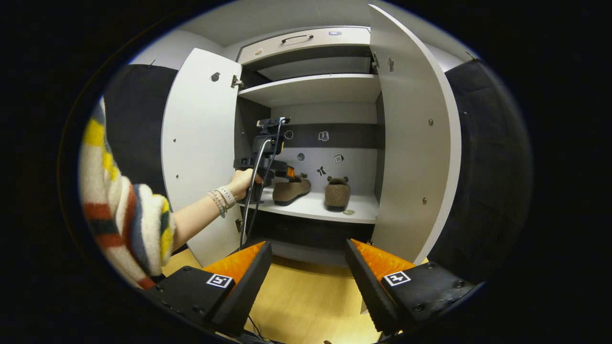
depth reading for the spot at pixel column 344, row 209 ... 0.450 m
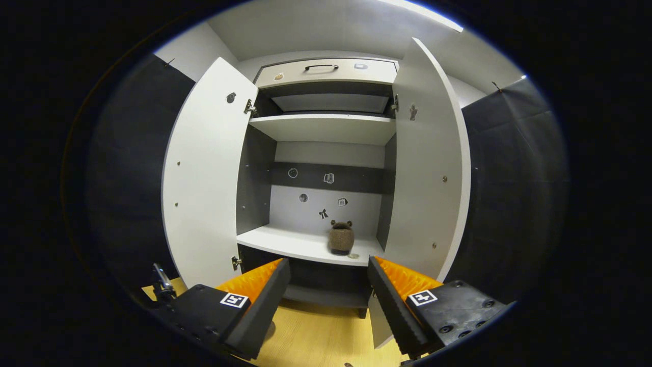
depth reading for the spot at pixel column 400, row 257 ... 0.279 m
